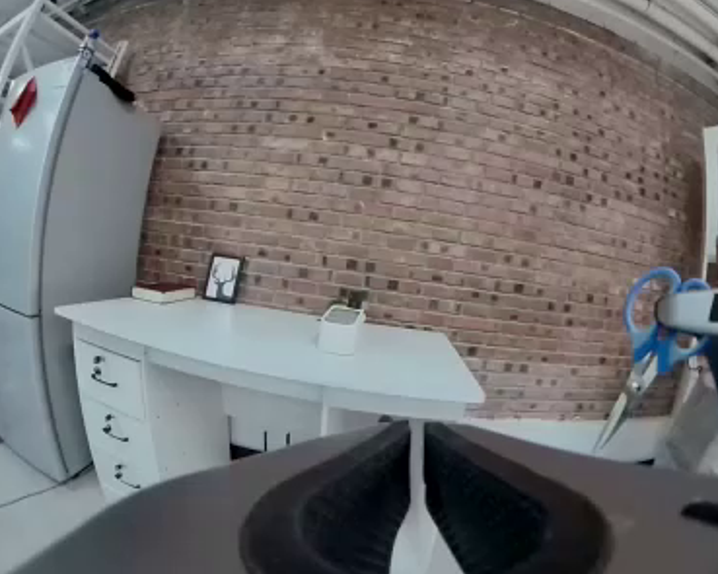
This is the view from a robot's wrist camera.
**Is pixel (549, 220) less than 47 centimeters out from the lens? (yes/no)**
no

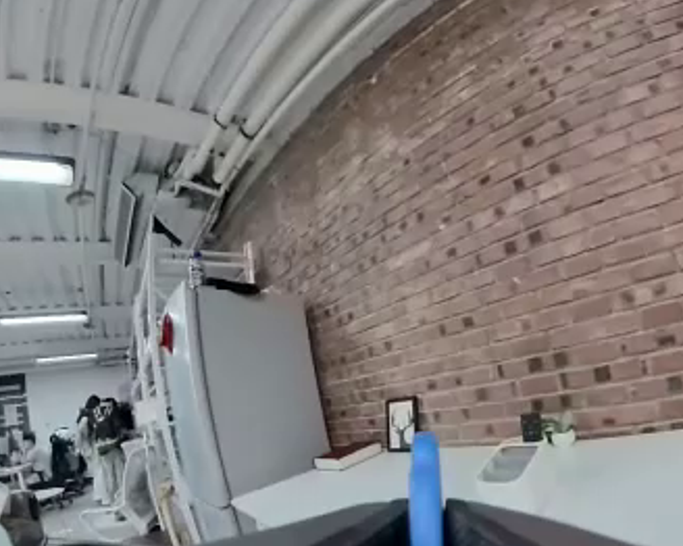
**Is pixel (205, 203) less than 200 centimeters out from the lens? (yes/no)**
no

